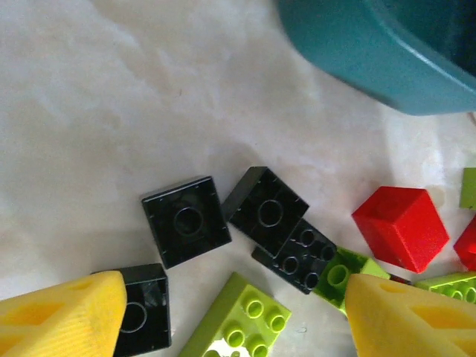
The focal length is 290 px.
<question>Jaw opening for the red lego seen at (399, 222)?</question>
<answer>About 0.044 m.</answer>
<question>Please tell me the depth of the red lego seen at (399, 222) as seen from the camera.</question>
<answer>About 0.158 m.</answer>
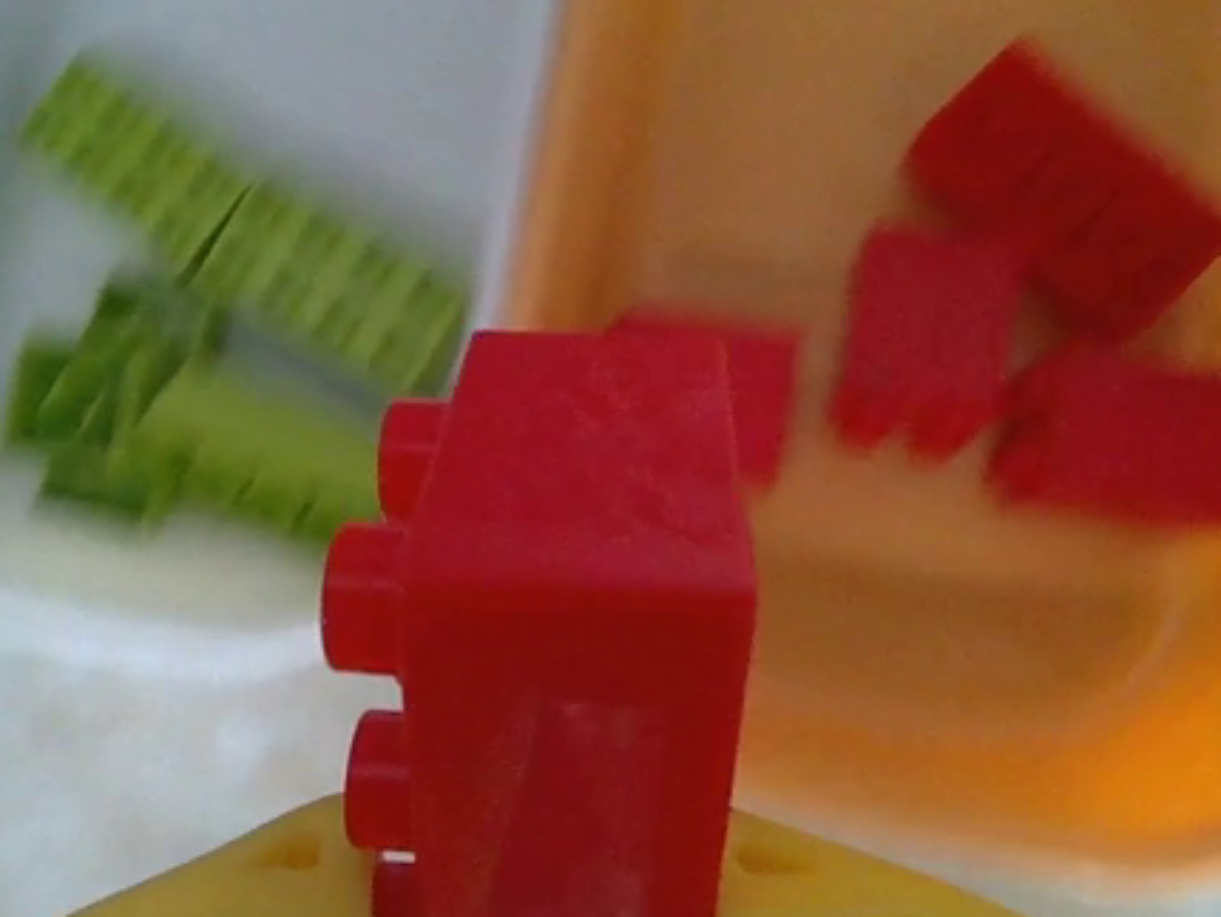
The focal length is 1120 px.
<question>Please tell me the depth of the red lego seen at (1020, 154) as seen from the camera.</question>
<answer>About 0.242 m.</answer>
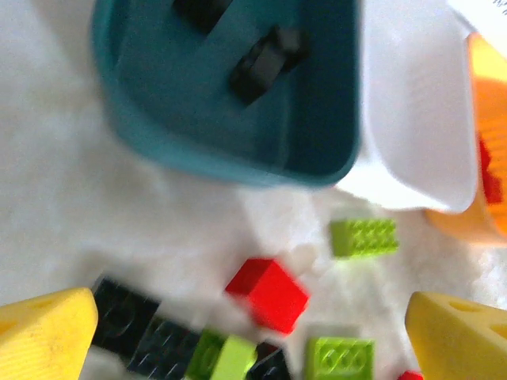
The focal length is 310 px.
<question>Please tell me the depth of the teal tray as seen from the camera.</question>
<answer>About 0.208 m.</answer>
